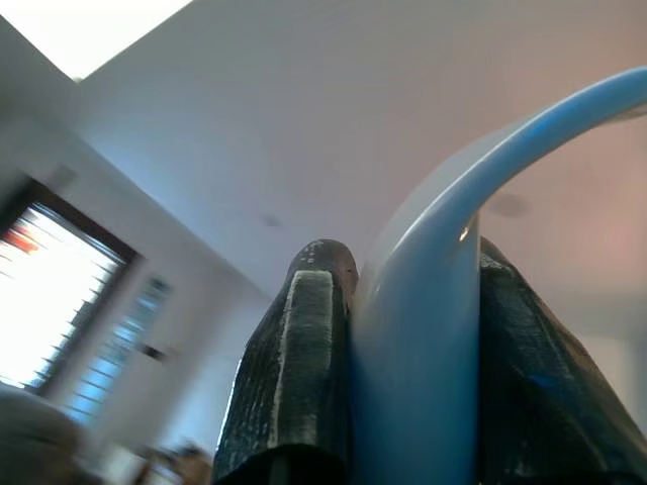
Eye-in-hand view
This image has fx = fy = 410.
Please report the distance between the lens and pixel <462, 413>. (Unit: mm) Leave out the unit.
59
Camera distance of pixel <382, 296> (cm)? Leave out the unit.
6.0
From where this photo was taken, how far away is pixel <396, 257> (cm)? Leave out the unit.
5.9
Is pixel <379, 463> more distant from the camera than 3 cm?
yes
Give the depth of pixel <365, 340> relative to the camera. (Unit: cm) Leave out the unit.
6.2
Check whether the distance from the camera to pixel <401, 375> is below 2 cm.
no
